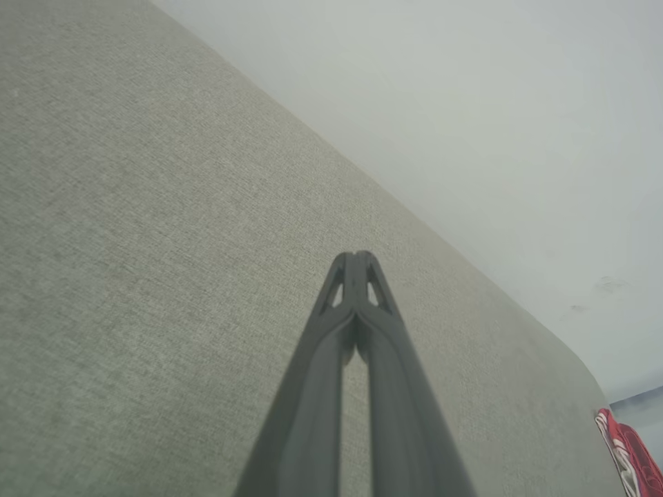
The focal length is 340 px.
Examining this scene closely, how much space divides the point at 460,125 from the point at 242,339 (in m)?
0.55

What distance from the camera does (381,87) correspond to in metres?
0.57

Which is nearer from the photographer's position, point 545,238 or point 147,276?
point 147,276

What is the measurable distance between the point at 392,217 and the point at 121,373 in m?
0.31

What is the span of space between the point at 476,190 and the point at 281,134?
1.484 ft

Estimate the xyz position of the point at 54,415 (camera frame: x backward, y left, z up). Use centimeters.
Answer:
(-14.0, 10.8, -6.6)

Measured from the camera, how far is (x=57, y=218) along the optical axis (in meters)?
0.18

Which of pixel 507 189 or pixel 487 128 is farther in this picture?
pixel 507 189

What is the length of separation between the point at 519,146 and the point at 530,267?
12.07 inches

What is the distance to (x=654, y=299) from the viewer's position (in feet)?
2.43

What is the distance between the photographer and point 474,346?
342mm

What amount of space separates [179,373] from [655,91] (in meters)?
0.77

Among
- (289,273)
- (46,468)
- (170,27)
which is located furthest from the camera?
(170,27)

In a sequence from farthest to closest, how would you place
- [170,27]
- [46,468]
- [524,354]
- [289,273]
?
[524,354] → [170,27] → [289,273] → [46,468]

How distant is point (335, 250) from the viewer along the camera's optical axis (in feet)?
0.97

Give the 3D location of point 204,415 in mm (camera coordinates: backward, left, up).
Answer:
(-170, 60, -80)

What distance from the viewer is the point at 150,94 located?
27.3 cm

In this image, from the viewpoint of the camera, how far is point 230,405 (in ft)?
0.59

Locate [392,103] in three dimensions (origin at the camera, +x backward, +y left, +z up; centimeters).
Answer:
(-58.8, -10.9, 26.0)

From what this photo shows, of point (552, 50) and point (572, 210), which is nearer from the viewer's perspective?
point (552, 50)

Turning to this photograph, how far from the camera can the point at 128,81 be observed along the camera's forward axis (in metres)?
0.27

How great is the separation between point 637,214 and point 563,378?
1.420 feet

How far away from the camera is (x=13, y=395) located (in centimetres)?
13.7
